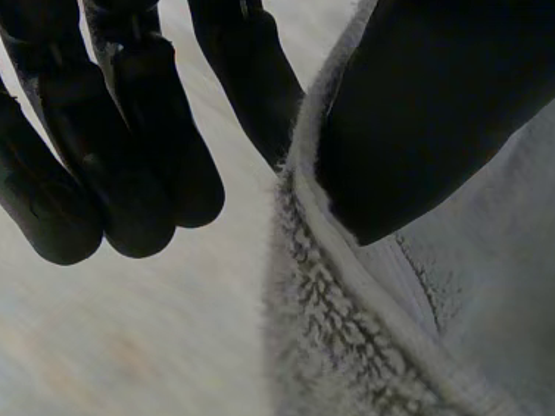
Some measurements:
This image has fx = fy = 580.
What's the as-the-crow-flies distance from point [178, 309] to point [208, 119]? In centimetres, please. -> About 18.5 cm.
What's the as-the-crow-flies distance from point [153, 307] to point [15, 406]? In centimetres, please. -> About 14.7 cm.
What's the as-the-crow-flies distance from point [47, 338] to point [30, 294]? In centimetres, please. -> About 4.3 cm.
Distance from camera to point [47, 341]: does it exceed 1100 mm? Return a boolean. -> False
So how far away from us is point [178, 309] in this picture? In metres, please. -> About 0.501 m.
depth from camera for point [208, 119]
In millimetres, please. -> About 561 mm.
